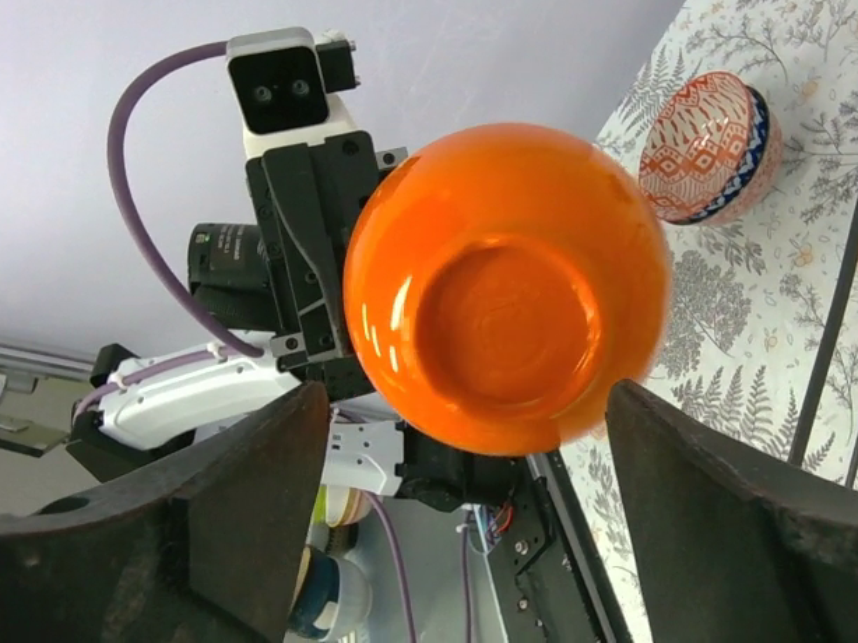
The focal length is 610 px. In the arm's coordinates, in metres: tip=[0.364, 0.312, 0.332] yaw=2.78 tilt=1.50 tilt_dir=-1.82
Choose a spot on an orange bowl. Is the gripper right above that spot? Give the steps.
Orange bowl: at (507, 276)
Where the gripper would land: (557, 411)
Gap right in the image ≈ 0.015 m (as if seen from straight overhead; perspective puts the point's pixel left of the landing spot)
Gap up in the image ≈ 0.026 m
Image right, in the arm's axes = (cos(yaw), sin(yaw)) = (cos(2.78), sin(2.78)) = (-0.935, 0.354)
Image up, in the arm's axes = (-sin(yaw), cos(yaw)) = (-0.354, -0.935)
Move = gap right * image right + gap up * image up = 0.015 * (-0.935, 0.354) + 0.026 * (-0.354, -0.935) = (-0.023, -0.019) m
New position = tip + move = (0.364, 0.312) + (-0.023, -0.019) = (0.341, 0.293) m
Length of the move = sqrt((-0.023)^2 + (-0.019)^2) = 0.030 m
Lined up (within 0.02 m)? 0.030 >= 0.02, so no
